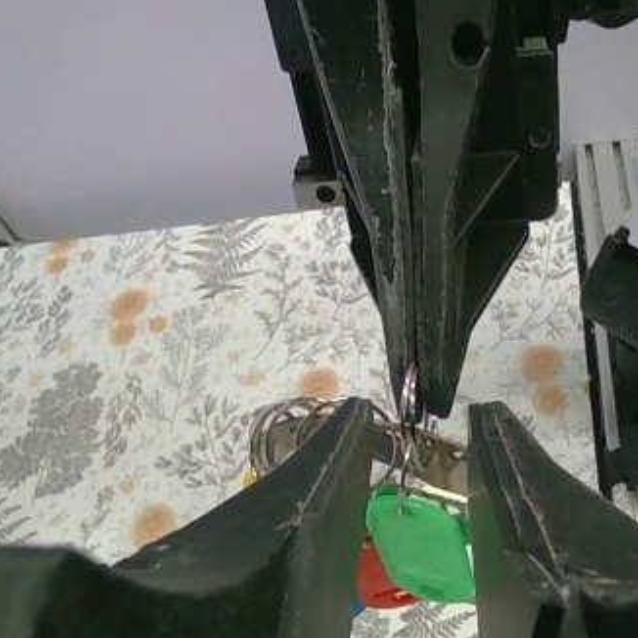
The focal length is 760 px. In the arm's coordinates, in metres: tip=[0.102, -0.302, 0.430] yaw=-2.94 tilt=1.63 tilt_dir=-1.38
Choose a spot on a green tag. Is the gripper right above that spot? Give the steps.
Green tag: pixel (421, 543)
Going straight down, the gripper lands at: (431, 471)
Error right in the picture: about -0.004 m
Error up in the picture: about -0.011 m
Picture right, in the arm's axes = (cos(yaw), sin(yaw)) = (cos(-2.94), sin(-2.94)) = (-0.980, -0.200)
Picture up, in the arm's axes = (-sin(yaw), cos(yaw)) = (0.200, -0.980)
Move = error right * picture right + error up * picture up = -0.004 * (-0.980, -0.200) + (-0.011) * (0.200, -0.980) = (0.002, 0.012) m
Goal = tip + move = (0.102, -0.302) + (0.002, 0.012) = (0.104, -0.290) m
Length of the move = sqrt(0.002^2 + 0.012^2) = 0.012 m
Lined up (within 0.02 m)? 0.012 < 0.02, so yes
